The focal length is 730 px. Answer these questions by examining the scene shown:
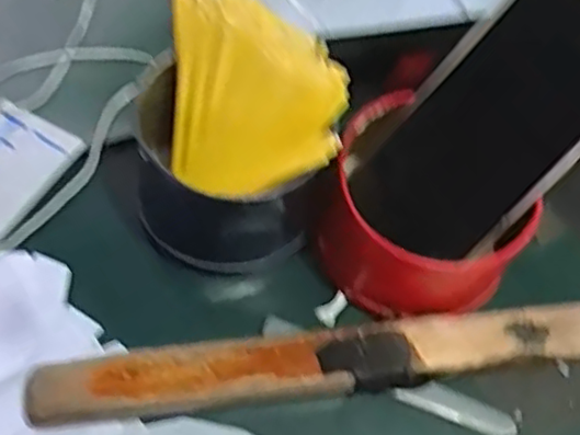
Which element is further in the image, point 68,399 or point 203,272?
point 203,272

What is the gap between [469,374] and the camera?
0.364 meters

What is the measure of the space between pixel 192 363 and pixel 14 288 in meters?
0.107

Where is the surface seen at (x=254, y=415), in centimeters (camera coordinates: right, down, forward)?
(-1.7, 9.5, 35.0)

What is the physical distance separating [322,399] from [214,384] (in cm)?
5.5

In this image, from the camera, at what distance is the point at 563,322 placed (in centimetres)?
36.6

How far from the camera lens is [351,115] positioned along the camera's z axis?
0.368 m

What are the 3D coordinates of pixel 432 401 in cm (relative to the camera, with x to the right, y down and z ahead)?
(7.0, 9.0, 36.0)

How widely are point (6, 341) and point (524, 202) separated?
257mm

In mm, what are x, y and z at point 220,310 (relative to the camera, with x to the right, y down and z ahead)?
(-37, 49, 386)

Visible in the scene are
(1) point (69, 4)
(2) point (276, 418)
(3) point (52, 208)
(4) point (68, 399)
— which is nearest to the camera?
(4) point (68, 399)

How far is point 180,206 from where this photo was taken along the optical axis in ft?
1.255

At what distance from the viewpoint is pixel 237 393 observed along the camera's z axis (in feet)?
1.099

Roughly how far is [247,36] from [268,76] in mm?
22

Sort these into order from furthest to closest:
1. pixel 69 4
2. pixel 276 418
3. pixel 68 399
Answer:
1. pixel 69 4
2. pixel 276 418
3. pixel 68 399

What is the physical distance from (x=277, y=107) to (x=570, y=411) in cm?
21.0

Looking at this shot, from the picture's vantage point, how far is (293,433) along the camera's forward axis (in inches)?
13.64

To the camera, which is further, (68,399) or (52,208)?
(52,208)

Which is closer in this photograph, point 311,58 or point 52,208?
point 311,58

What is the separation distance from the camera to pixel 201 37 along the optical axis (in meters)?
0.364

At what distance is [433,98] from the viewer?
370 millimetres

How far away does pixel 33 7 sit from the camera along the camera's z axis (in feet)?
1.562

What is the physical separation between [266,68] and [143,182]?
0.354 ft
